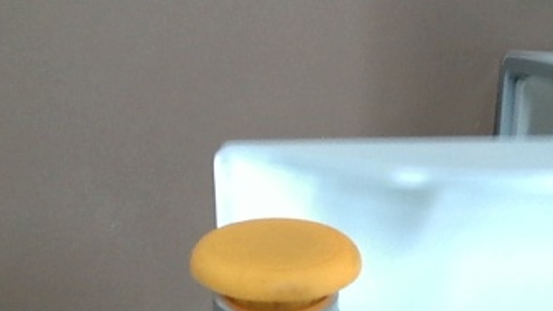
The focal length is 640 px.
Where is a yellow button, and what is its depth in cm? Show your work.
Location: (269, 262)
Edges: (191, 264), (361, 264)
Apparent span = 361 - 191 = 170 px
Physical span ~ 4.0 cm
Distance = focal length * physical span / apparent span = 640 * 4.0 / 170 = 15.1 cm
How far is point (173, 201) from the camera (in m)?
0.451
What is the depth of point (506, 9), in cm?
42.5
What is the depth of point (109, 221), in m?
0.453
